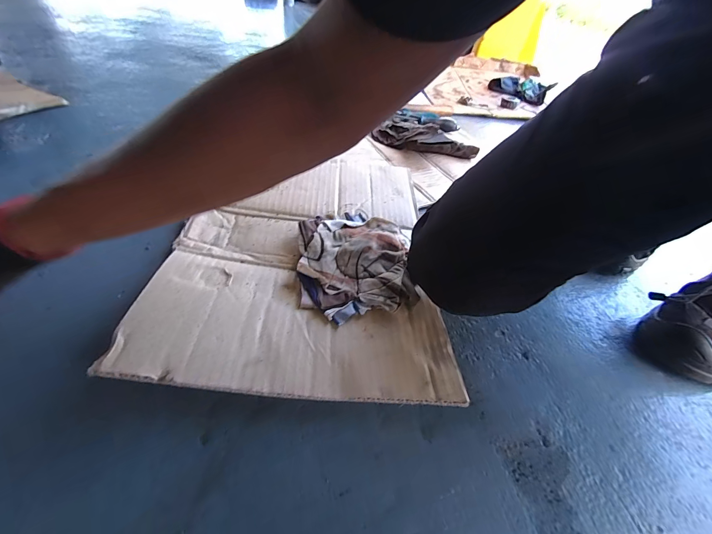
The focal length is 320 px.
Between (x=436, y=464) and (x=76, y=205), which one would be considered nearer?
(x=76, y=205)

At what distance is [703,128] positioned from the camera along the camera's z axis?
280 millimetres

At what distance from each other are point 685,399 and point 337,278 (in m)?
0.42

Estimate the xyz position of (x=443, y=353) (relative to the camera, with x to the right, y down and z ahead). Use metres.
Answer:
(0.093, 0.092, 0.343)

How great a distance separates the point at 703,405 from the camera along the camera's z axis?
366mm

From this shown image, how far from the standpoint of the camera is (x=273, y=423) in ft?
0.94

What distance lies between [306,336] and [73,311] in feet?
0.78

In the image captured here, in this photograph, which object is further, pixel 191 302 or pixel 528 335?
pixel 528 335

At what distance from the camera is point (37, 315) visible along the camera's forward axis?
1.025 ft

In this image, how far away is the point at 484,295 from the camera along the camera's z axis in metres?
0.34

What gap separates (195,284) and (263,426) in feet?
0.55

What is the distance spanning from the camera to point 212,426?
0.912 ft

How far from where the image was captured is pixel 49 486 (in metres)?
0.23

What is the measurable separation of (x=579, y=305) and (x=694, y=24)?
317 mm

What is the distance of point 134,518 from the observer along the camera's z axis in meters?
0.23

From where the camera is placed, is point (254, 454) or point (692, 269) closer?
point (254, 454)

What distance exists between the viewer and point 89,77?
2.535 ft

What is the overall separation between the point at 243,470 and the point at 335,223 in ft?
0.98

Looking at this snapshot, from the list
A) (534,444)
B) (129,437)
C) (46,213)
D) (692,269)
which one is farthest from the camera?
(692,269)

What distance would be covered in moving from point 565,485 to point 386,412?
166 millimetres

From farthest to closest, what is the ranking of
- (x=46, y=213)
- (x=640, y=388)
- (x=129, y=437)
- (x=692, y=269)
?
1. (x=692, y=269)
2. (x=640, y=388)
3. (x=129, y=437)
4. (x=46, y=213)

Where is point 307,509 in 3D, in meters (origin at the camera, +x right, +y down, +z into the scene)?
(-0.036, 0.182, 0.242)

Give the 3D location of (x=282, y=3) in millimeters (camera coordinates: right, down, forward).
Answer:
(-469, -1684, 2058)
